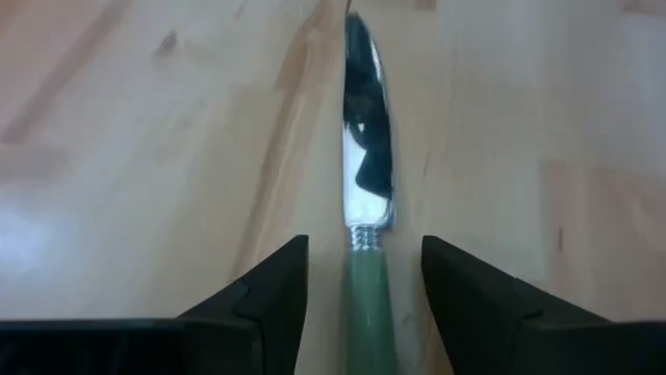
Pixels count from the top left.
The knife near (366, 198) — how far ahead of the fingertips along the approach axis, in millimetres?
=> 11
